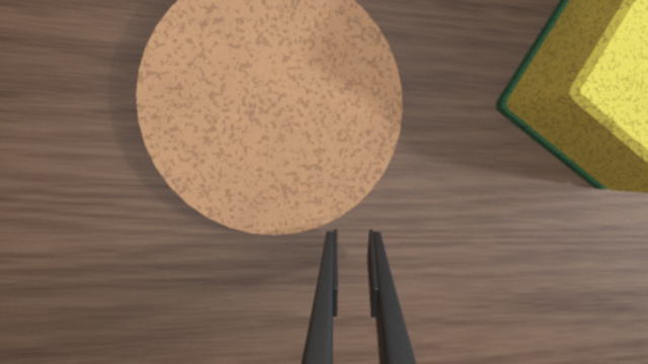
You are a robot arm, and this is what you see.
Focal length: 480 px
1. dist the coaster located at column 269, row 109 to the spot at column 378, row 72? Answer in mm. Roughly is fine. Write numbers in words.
Thirty-nine millimetres
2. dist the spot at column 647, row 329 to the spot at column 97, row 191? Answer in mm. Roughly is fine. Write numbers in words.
Two hundred seventeen millimetres
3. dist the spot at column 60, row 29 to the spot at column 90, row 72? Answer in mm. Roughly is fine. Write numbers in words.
Fifteen millimetres
